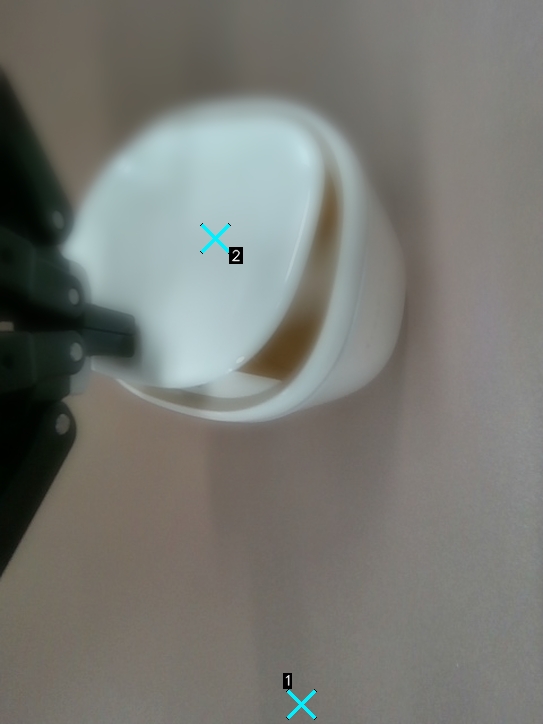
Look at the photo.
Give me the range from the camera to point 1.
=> ~30.0 centimetres
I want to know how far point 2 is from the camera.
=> ~17.0 centimetres
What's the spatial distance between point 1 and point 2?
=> ~31.6 centimetres
